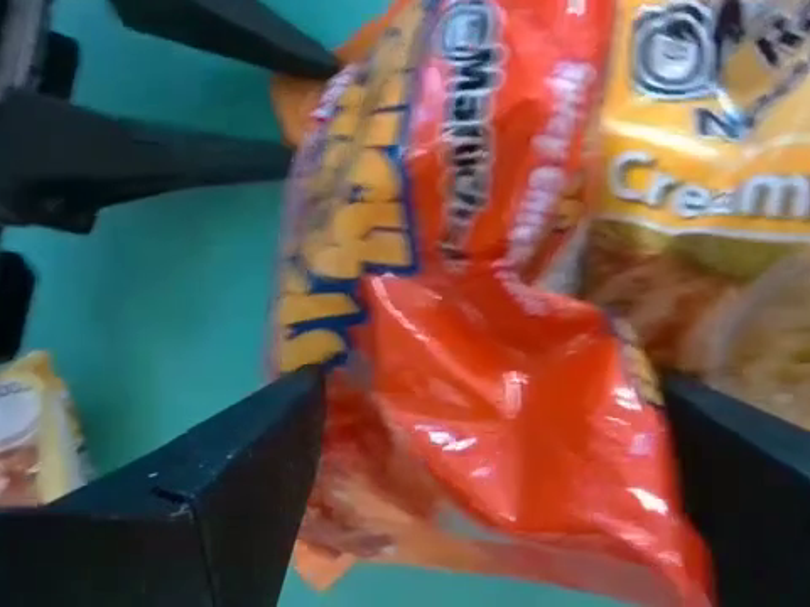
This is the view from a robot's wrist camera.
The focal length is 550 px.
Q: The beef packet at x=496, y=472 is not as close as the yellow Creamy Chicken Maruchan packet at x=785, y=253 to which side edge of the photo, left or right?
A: right
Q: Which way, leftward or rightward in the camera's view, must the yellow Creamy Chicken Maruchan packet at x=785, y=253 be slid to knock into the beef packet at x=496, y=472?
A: leftward
